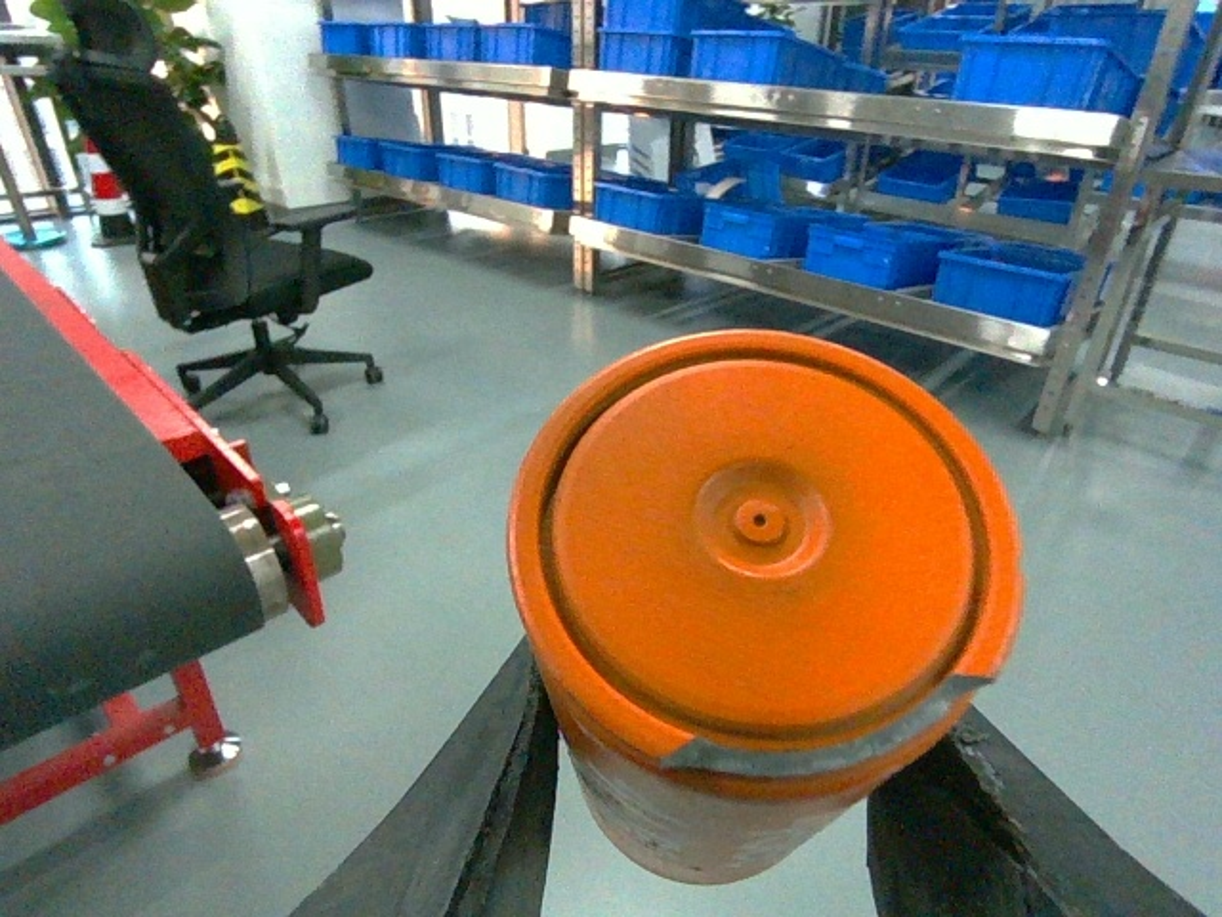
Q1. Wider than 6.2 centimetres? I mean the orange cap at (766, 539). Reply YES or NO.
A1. NO

